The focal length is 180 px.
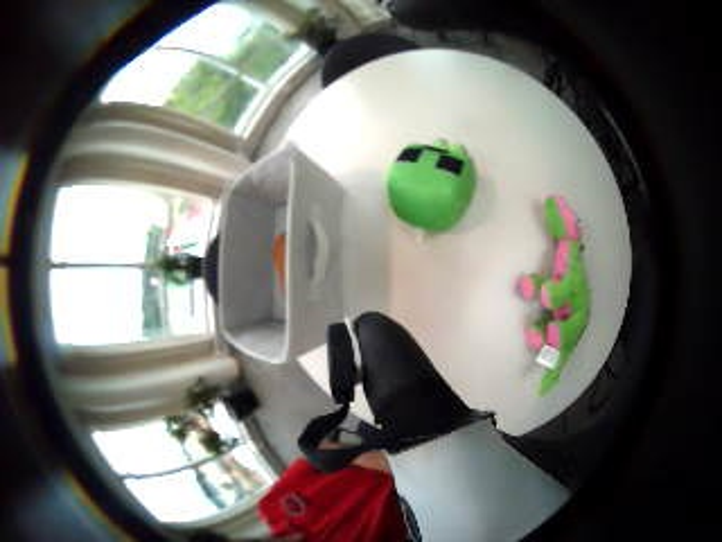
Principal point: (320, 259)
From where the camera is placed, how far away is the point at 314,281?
27.1 cm
